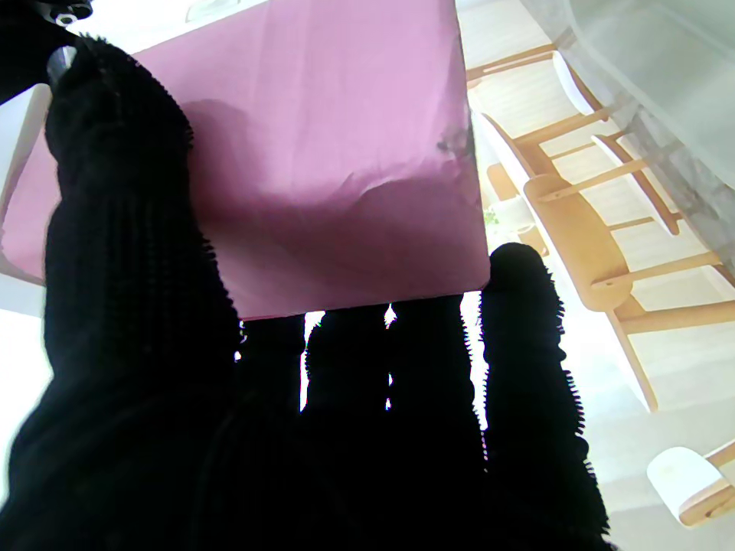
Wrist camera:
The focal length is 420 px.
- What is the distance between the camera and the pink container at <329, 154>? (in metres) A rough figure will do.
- It's roughly 0.08 metres from the lens.
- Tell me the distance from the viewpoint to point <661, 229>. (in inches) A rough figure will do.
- Its depth is about 17 inches.
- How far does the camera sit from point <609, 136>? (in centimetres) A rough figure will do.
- It's about 50 centimetres away.
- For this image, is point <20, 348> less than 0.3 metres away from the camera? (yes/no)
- no
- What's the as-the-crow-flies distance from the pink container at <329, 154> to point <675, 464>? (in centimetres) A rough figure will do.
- 40 centimetres or so.
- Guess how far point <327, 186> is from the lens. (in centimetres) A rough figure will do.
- It's 8 centimetres away.
